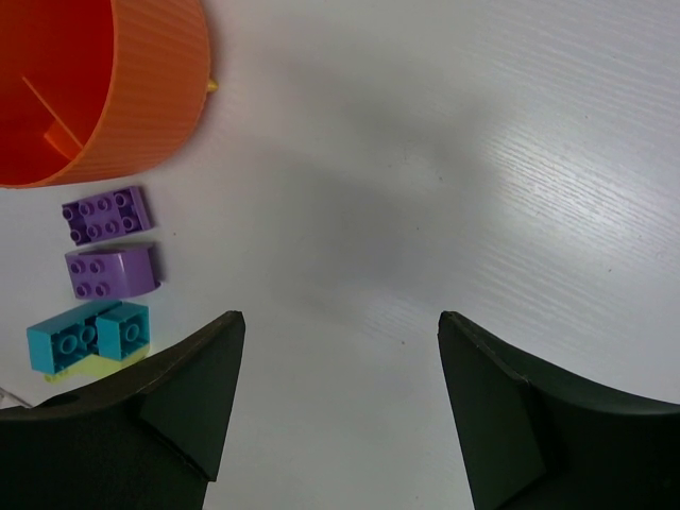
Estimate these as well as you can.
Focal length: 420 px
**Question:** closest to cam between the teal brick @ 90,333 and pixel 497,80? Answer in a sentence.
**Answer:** Pixel 497,80 is the nearer one.

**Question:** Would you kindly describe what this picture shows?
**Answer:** A gripper's two dark jaws are over a pale surface, with an orange container and some colourful toy bricks at the left.

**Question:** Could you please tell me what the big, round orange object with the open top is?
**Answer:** It is an orange plastic container, like a tub or bucket.

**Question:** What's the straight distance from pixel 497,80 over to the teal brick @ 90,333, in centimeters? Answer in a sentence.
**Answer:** The distance is about 31.6 centimetres.

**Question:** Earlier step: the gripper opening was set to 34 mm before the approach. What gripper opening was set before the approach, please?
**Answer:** 34 mm

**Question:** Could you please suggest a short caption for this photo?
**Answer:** Toy bricks beside an orange container

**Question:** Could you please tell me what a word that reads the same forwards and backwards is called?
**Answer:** It is called a palindrome.

